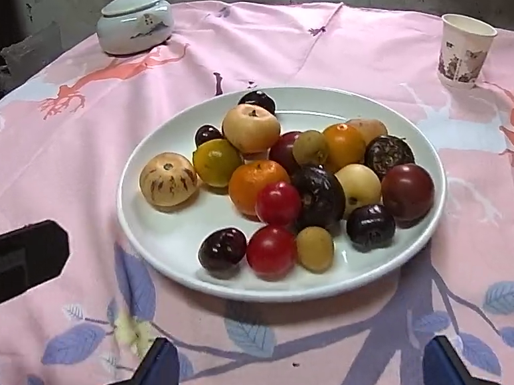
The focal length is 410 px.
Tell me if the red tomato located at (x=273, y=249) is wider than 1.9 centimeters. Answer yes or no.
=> Yes
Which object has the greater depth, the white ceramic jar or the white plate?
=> white ceramic jar
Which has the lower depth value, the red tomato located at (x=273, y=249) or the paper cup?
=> red tomato
